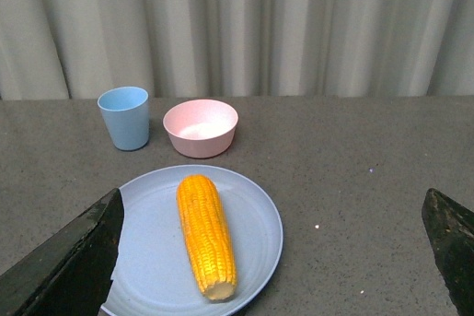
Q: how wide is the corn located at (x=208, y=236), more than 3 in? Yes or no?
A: no
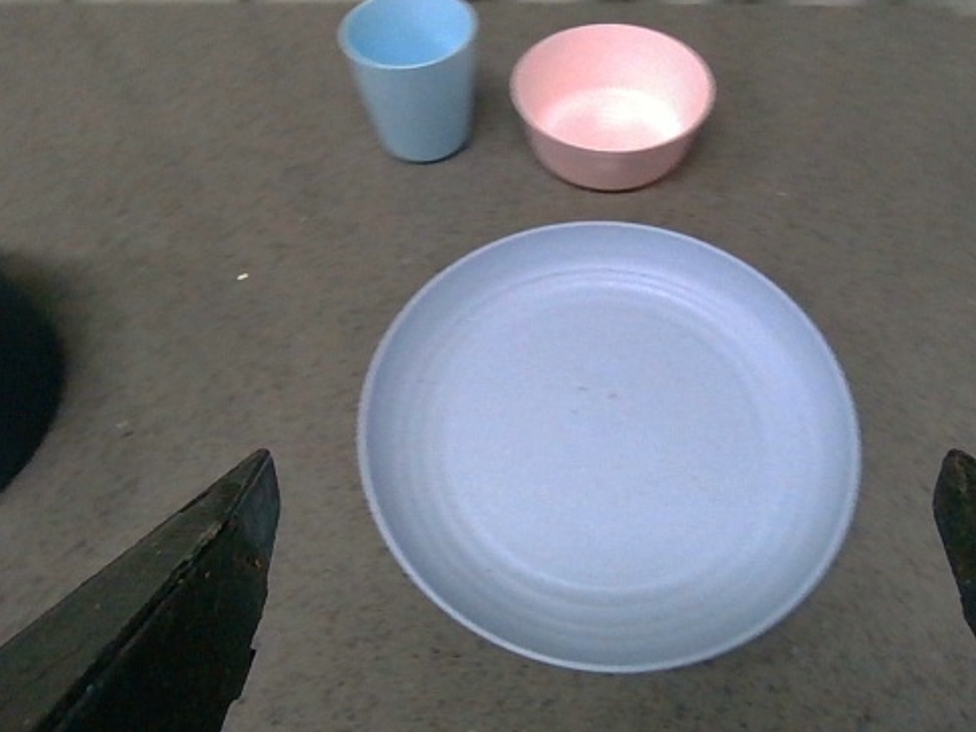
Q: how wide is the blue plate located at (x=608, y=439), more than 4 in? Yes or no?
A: yes
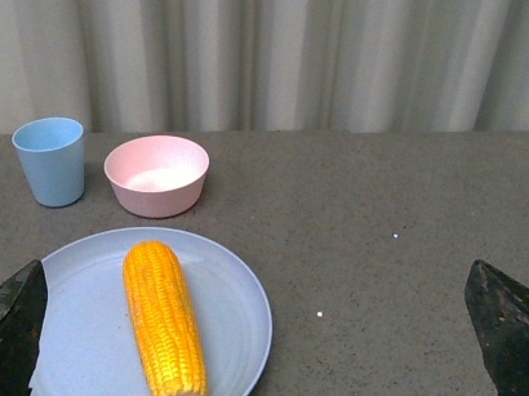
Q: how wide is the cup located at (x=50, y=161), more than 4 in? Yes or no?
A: no
